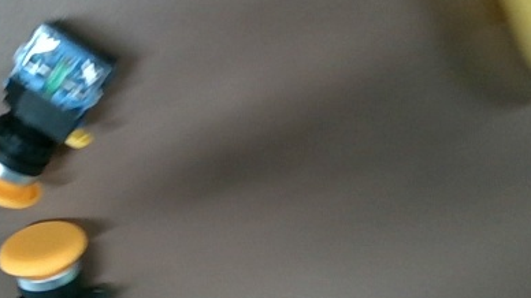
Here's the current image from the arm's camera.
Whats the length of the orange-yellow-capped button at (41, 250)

Roughly 39 millimetres at its longest.

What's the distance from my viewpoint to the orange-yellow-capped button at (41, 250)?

It's about 241 millimetres away.

